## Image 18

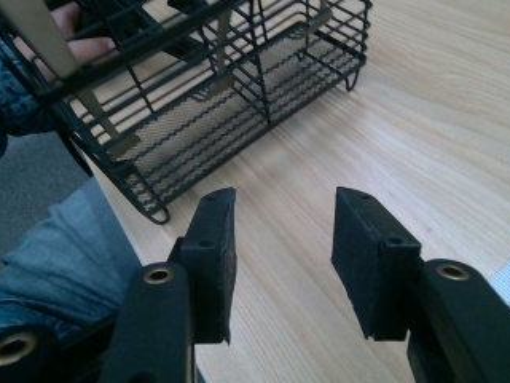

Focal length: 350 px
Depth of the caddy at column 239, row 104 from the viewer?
0.302 metres
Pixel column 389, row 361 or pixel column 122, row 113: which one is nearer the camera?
Pixel column 389, row 361
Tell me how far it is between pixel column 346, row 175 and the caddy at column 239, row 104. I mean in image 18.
0.117 metres
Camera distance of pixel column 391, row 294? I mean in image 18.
0.074 metres
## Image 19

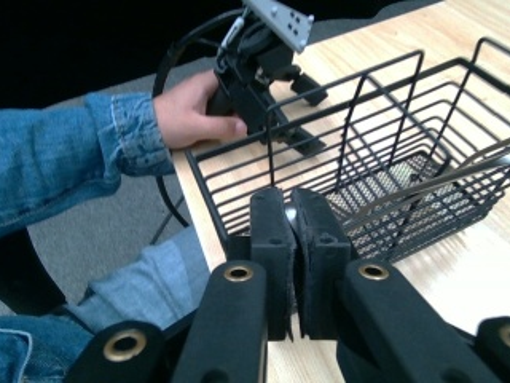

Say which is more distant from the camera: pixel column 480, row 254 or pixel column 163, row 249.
Pixel column 163, row 249
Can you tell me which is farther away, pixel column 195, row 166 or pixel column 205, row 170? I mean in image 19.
Pixel column 205, row 170
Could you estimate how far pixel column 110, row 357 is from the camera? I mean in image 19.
0.053 metres
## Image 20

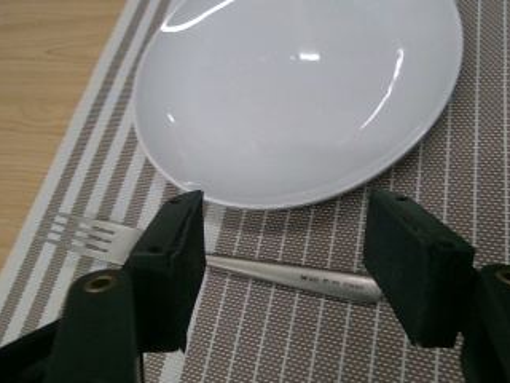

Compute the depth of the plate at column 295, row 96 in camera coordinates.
0.216 metres
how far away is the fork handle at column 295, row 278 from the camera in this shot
0.174 metres
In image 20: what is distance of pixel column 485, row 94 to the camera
0.184 metres
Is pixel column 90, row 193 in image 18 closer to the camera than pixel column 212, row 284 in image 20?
No
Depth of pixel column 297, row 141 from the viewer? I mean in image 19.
0.343 metres
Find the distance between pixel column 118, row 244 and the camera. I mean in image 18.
0.298 metres
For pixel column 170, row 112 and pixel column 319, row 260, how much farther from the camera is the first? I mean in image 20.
0.057 metres
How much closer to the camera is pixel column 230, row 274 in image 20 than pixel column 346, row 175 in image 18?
0.057 metres
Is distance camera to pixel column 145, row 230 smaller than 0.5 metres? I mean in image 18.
Yes
